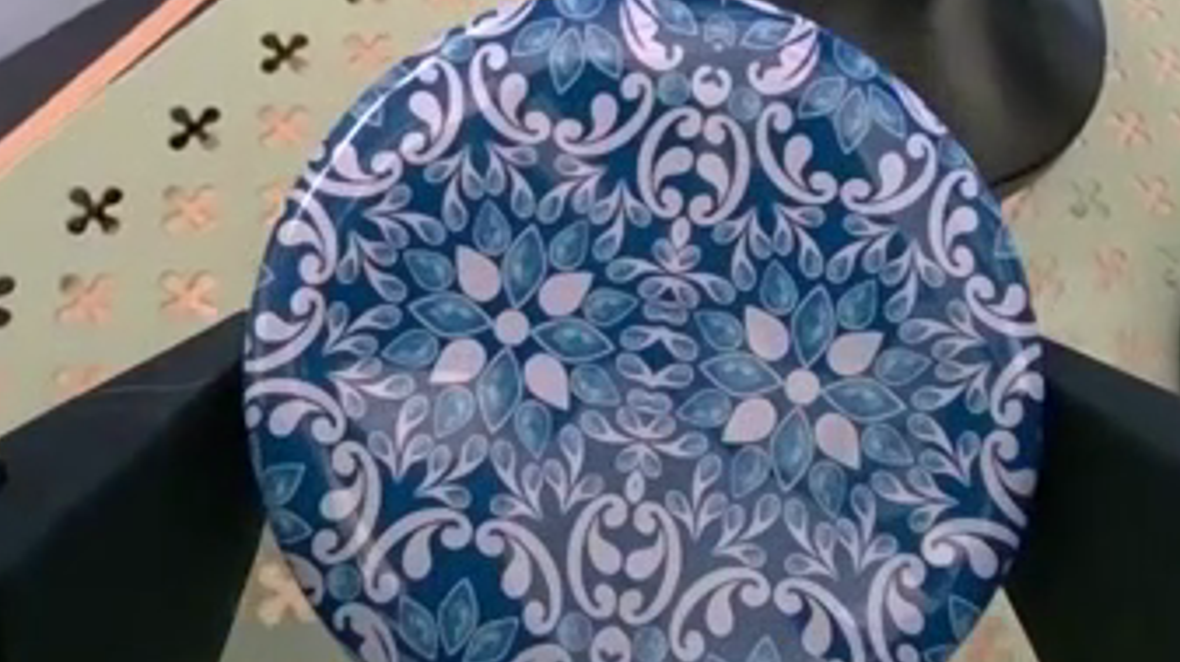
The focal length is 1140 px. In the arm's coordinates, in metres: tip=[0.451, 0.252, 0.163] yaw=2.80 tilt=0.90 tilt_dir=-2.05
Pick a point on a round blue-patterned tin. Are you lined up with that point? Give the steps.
Round blue-patterned tin: at (646, 366)
Going straight down, the gripper lands at: (612, 363)
Error right in the picture ≈ -0.005 m (as if seen from straight overhead; perspective puts the point's pixel right of the landing spot)
Error up in the picture ≈ -0.010 m
Picture right, in the arm's axes = (cos(yaw), sin(yaw)) = (cos(2.80), sin(2.80)) = (-0.942, 0.335)
Picture up, in the arm's axes = (-sin(yaw), cos(yaw)) = (-0.335, -0.942)
Move = error right × picture right + error up × picture up = -0.005 × (-0.942, 0.335) + (-0.010) × (-0.335, -0.942) = (0.008, 0.008) m
Target = tip + move = (0.451, 0.252) + (0.008, 0.008) = (0.459, 0.260) m
Distance to move = √(0.008² + 0.008²) = 0.011 m
Lined up (within 0.02 m)? 0.011 < 0.02, so yes
